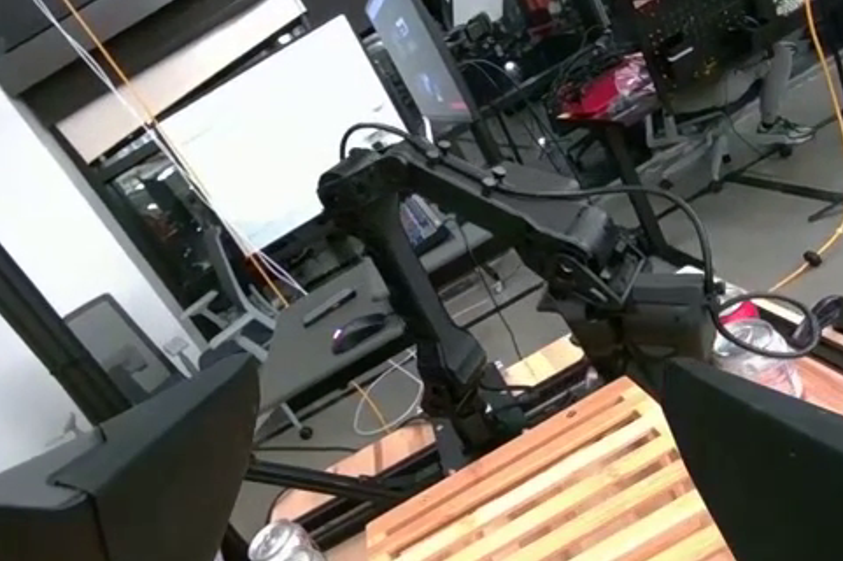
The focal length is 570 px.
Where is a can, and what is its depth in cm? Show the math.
Position in the image: (283, 535)
Edges: (251, 558), (301, 529)
Apparent size = sqrt((301 - 251)^2 + (558 - 529)^2) = 58 px
Real size: about 6.1 cm
Distance from the camera = focal length * real size / apparent size = 570 * 6.1 / 58 = 59.9 cm
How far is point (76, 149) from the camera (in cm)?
337.6
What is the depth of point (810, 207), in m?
2.462
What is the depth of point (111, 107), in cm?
333.9
